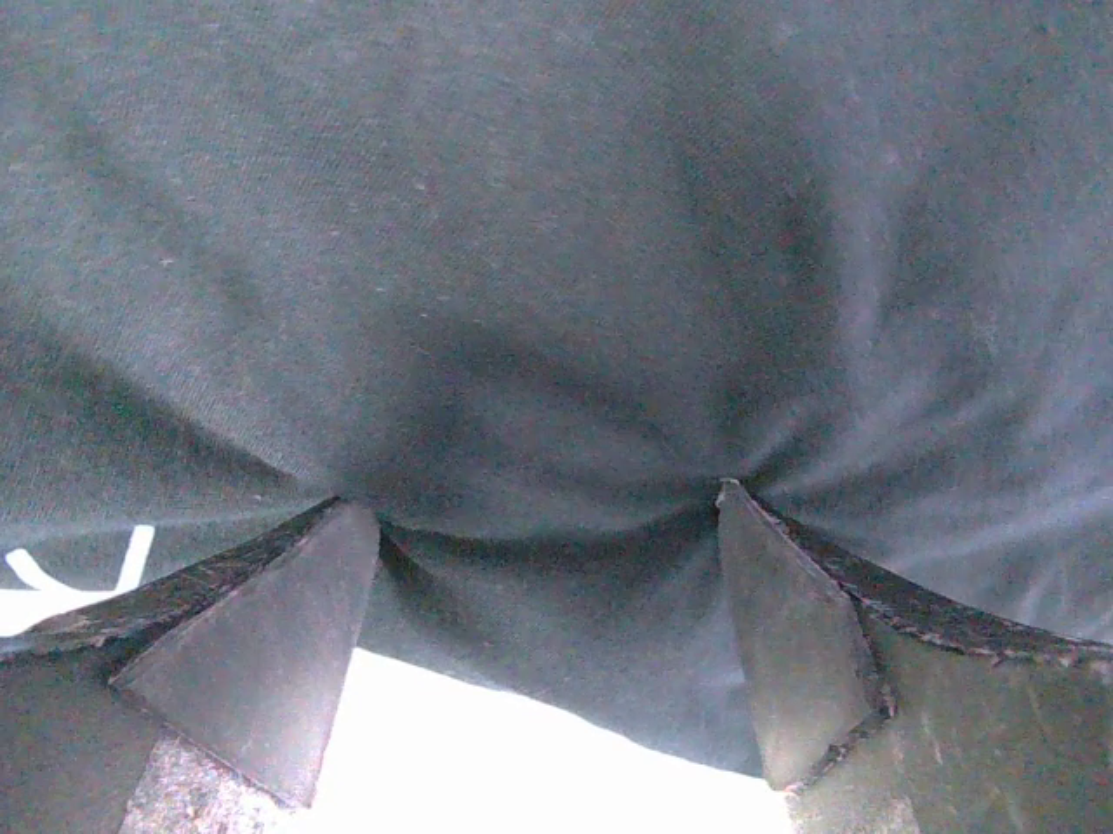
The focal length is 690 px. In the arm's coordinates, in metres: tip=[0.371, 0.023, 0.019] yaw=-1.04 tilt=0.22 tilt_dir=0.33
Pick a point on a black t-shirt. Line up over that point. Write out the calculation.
Black t-shirt: pixel (557, 226)
Going straight down, the gripper lands at: (546, 498)
Error right in the picture ≈ 0.004 m
Error up in the picture ≈ 0.062 m
Picture right, in the arm's axes = (cos(yaw), sin(yaw)) = (cos(-1.04), sin(-1.04)) = (0.506, -0.862)
Picture up, in the arm's axes = (-sin(yaw), cos(yaw)) = (0.862, 0.506)
Move = error right × picture right + error up × picture up = 0.004 × (0.506, -0.862) + 0.062 × (0.862, 0.506) = (0.055, 0.028) m
Goal = tip + move = (0.371, 0.023) + (0.055, 0.028) = (0.426, 0.051) m
Distance to move = √(0.055² + 0.028²) = 0.062 m
Lined up already (within 0.02 m)? 0.062 ≥ 0.02, so no
